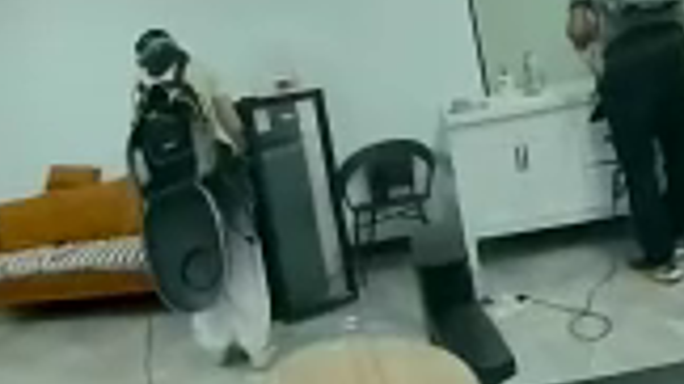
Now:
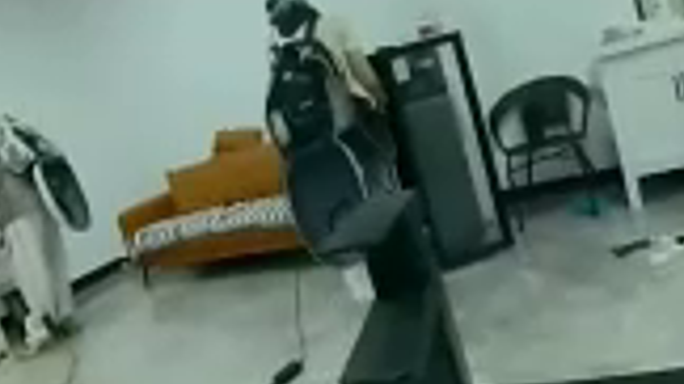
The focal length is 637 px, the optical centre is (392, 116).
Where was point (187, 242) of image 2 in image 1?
[16, 281]
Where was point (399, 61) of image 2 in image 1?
[260, 111]
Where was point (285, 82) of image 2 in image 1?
[149, 121]
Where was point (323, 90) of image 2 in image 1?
[187, 133]
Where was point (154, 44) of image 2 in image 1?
out of view
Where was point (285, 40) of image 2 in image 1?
[152, 80]
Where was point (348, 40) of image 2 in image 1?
[215, 86]
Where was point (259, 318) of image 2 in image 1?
[97, 363]
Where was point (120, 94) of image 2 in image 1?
out of view
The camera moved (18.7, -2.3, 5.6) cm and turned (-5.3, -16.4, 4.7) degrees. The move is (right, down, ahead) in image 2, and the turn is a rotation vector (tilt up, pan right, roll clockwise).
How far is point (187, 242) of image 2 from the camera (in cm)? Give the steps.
Same point in image 1: (16, 281)
Lens distortion: too large to triangulate
Depth ≈ 383.5 cm
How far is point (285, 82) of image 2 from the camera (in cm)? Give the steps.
Same point in image 1: (149, 121)
Lens distortion: too large to triangulate
Depth ≈ 229.5 cm
